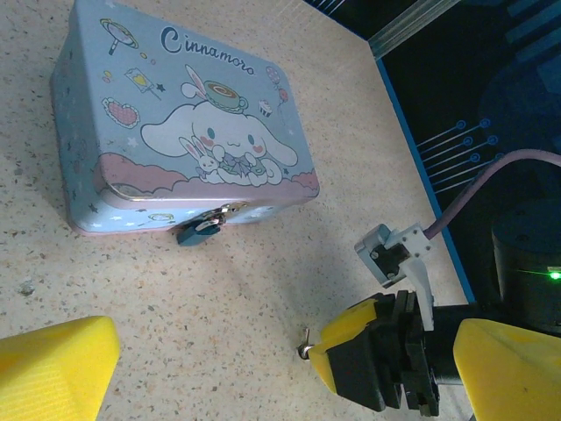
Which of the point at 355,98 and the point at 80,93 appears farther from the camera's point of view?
the point at 355,98

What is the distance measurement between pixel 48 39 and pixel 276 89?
0.571ft

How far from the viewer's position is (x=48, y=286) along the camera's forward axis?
0.645 feet

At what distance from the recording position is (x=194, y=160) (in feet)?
0.672

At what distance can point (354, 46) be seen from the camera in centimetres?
67.8

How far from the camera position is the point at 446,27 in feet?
2.280

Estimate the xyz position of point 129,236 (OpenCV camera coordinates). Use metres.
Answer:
(-0.107, 0.019, 0.240)

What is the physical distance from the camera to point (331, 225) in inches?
16.18

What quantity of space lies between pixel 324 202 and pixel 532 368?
1.163ft

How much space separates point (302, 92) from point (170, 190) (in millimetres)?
339

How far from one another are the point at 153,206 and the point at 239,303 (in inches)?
5.05

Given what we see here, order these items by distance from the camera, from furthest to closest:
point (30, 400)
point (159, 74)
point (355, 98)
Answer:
point (355, 98)
point (159, 74)
point (30, 400)

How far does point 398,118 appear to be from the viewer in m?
0.736

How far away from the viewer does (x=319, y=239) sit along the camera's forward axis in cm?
38.5

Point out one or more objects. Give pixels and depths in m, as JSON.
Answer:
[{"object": "tin", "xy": [184, 114], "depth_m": 0.211}, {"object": "padlock", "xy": [198, 231], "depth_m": 0.247}]

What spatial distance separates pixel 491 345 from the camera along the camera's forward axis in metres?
0.078

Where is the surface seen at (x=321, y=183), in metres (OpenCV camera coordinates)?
(0.051, -0.033, 0.427)

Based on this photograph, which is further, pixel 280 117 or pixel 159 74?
pixel 280 117
